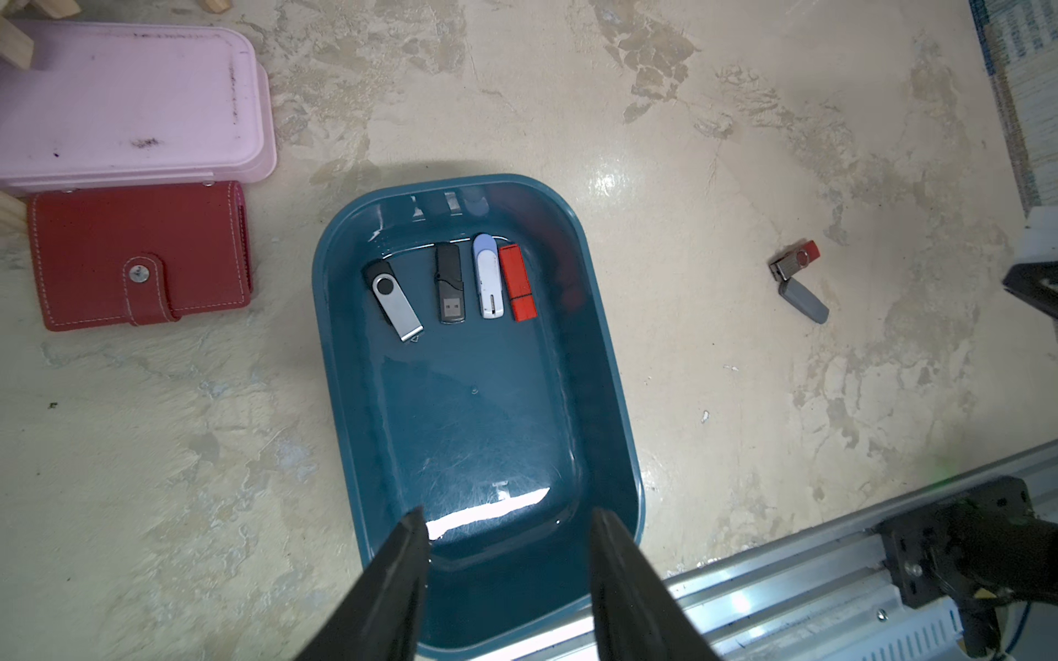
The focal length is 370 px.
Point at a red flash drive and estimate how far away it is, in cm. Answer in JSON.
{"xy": [523, 308], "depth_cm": 28.1}
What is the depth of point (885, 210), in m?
0.402
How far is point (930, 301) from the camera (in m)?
0.403
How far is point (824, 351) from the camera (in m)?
0.359
